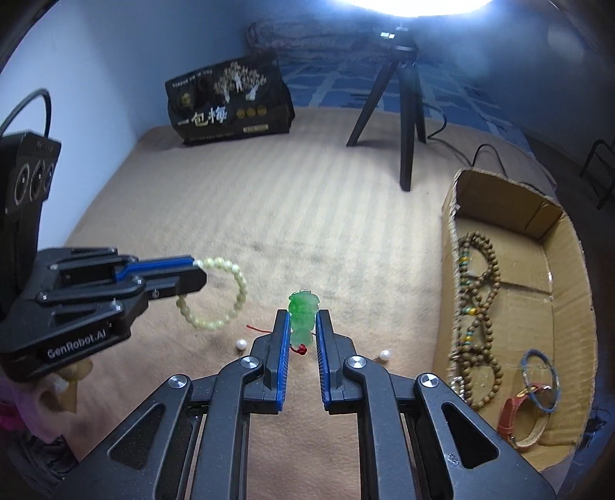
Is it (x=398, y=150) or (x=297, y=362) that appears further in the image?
(x=398, y=150)

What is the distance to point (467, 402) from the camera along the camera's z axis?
0.120 metres

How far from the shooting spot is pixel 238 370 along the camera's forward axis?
0.072m

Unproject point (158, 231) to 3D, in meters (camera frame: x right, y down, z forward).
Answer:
(-0.203, -0.033, 0.286)

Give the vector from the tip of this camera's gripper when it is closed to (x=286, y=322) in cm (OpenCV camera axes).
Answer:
(-0.9, -0.6, -2.4)

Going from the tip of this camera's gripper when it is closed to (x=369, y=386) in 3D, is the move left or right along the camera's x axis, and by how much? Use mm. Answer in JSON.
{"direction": "right", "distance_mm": 20}

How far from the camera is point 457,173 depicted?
176 mm

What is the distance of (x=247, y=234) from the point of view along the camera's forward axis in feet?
0.839

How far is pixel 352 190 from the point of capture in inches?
10.65

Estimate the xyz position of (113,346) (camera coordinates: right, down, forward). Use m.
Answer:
(-0.227, 0.109, 0.200)

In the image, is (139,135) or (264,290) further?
(139,135)

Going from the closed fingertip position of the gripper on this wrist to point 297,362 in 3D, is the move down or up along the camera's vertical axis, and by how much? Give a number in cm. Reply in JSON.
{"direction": "down", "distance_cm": 4.9}

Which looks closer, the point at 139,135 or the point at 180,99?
the point at 180,99

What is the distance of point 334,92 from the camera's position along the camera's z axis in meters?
0.492

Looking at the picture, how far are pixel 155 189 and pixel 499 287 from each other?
0.506 metres

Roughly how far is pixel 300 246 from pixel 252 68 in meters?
0.303

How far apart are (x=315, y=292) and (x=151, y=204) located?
30.8 centimetres

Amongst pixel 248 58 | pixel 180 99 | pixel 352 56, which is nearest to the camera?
pixel 248 58

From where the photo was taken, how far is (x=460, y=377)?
13.5 cm

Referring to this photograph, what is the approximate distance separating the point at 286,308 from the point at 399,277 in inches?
4.18

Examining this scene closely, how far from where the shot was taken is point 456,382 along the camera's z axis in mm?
135

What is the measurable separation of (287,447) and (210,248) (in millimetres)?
215

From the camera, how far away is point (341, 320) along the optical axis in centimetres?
19.0

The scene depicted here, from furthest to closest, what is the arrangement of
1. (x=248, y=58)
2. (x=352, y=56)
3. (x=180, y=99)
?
1. (x=352, y=56)
2. (x=180, y=99)
3. (x=248, y=58)

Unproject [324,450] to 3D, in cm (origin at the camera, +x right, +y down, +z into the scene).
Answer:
(1.7, 14.8, 13.3)

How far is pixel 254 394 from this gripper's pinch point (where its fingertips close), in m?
0.066

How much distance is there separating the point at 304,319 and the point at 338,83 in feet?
2.208
